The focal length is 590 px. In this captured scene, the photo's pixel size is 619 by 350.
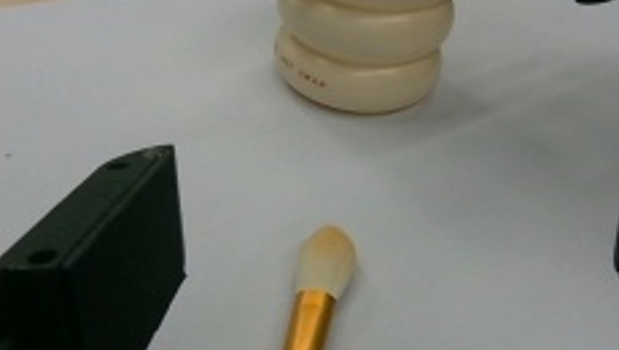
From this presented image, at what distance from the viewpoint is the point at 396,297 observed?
24.4cm

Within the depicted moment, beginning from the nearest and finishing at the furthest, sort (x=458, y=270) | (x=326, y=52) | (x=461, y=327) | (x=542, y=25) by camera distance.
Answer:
1. (x=461, y=327)
2. (x=458, y=270)
3. (x=326, y=52)
4. (x=542, y=25)

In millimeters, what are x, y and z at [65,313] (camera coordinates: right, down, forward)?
(-27, 16, 69)

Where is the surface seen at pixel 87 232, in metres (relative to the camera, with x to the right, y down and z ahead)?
(-0.027, 0.007, 0.074)

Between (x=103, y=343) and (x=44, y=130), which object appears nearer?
(x=103, y=343)

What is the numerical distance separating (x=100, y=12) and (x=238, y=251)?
0.242m

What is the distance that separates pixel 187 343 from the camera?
220 mm

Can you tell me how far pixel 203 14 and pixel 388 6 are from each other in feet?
0.600

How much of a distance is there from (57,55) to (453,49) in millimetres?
266

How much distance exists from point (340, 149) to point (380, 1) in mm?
81

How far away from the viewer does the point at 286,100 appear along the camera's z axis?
34.9 cm

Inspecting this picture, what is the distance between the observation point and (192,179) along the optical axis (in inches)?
11.35

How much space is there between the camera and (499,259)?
0.867 feet

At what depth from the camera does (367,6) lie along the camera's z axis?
0.958 feet

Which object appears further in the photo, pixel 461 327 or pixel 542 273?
pixel 542 273

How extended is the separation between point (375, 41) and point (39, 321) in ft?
0.838

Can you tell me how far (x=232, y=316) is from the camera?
0.755 ft

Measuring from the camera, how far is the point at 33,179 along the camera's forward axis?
27.8 centimetres

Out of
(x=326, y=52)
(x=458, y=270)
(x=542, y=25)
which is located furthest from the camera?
(x=542, y=25)

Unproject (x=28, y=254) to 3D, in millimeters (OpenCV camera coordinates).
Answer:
(-32, 9, 70)

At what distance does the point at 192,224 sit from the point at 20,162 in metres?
0.091

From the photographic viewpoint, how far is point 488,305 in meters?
0.244
